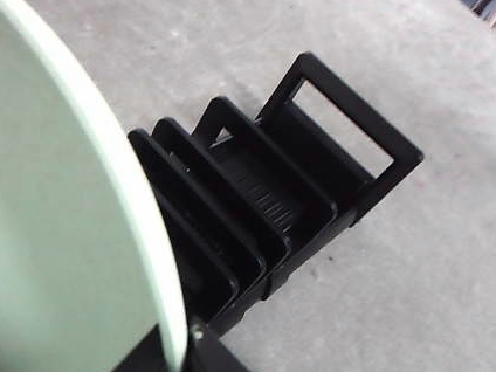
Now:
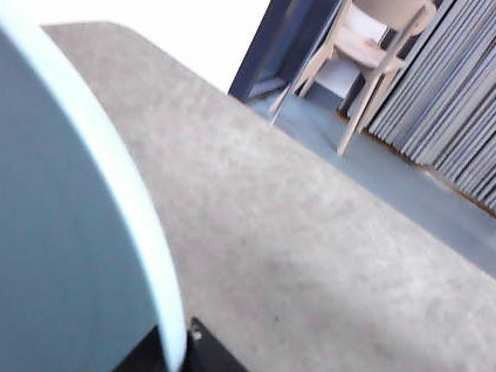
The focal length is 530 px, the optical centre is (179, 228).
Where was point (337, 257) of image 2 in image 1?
out of view
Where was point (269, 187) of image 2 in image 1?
[445, 45]
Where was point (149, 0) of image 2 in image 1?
out of view
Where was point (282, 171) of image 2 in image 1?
[456, 33]
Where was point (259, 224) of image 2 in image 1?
[437, 75]
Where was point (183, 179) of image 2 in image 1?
[366, 25]
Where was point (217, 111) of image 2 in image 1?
out of view
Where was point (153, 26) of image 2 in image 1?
out of view
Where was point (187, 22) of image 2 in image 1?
out of view
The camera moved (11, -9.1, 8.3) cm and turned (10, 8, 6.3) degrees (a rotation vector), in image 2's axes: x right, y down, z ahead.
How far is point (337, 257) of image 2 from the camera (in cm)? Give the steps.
In image 1: out of view, so can't triangulate
Depth by eye ≈ 64.7 cm
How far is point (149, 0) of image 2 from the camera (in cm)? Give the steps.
In image 1: out of view, so can't triangulate
Depth by eye ≈ 101.8 cm
